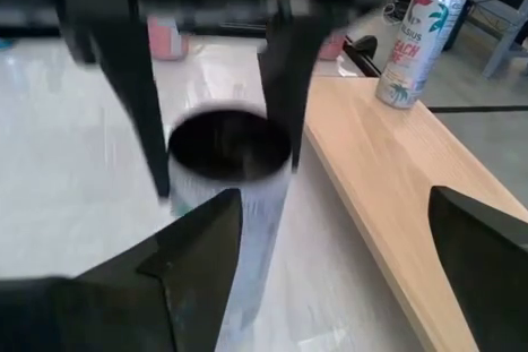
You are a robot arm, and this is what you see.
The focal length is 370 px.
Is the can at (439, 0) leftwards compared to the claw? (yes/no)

no

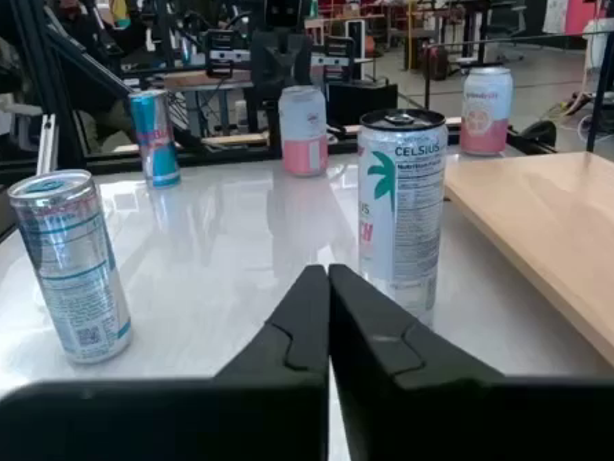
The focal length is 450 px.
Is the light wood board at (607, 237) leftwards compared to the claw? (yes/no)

no

